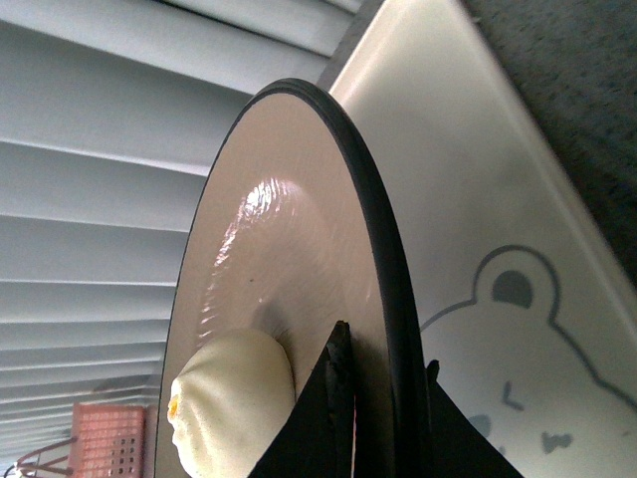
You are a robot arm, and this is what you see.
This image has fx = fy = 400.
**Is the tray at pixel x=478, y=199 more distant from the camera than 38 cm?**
No.

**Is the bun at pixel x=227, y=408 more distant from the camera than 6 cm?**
Yes.

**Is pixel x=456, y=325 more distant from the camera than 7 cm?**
Yes.

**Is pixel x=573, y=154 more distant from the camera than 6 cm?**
Yes.

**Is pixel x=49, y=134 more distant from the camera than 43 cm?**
No.

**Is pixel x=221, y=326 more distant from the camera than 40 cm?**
No.

